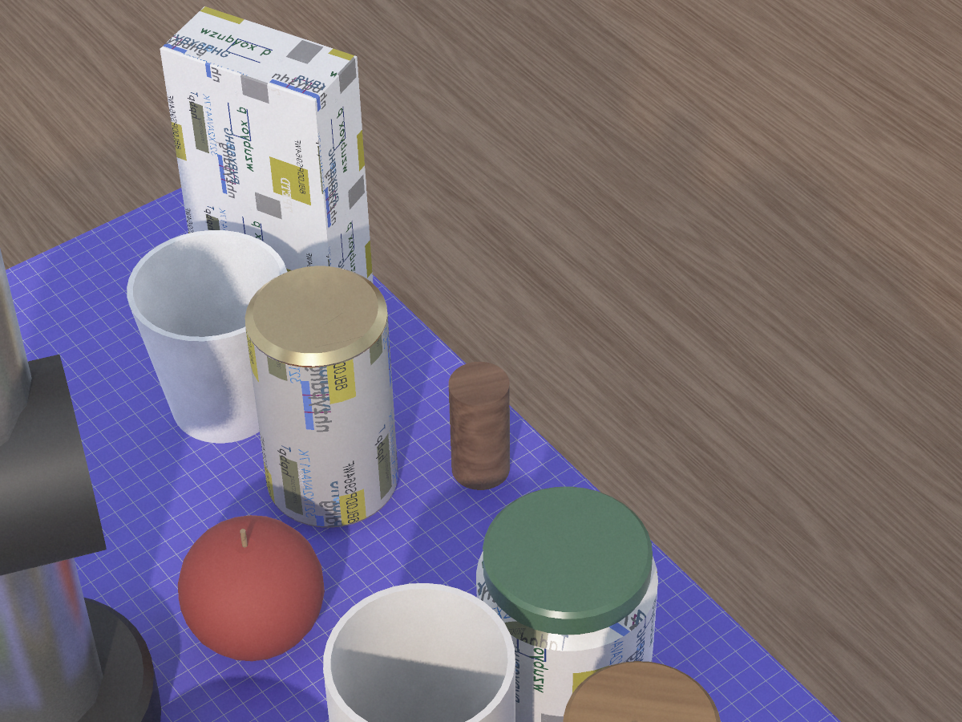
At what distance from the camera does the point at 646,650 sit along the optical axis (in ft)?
2.973

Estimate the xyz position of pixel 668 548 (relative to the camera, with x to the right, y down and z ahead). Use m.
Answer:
(0.167, 0.167, 1.852)

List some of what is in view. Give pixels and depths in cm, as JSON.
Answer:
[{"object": "can", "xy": [324, 395], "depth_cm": 95.2}, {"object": "jar", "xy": [568, 591], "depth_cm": 86.8}]

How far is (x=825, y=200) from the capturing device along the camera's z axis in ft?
7.135

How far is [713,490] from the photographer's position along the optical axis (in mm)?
1899

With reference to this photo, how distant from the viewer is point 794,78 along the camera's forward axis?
232.0 centimetres

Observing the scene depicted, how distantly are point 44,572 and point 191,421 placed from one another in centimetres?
22.9

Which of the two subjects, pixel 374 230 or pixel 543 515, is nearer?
pixel 543 515

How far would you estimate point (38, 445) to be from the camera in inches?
31.01

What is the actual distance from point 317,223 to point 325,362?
12.3 cm

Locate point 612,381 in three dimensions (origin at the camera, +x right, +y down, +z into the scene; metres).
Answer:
(0.127, 0.020, 1.997)

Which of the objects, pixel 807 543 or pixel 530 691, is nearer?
pixel 530 691

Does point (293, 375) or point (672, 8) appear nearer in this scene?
point (293, 375)

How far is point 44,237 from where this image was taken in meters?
2.152

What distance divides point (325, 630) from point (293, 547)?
2.27 inches

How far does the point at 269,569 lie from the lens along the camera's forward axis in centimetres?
93.1

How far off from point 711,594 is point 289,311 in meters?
0.934

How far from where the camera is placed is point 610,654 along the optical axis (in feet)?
2.887
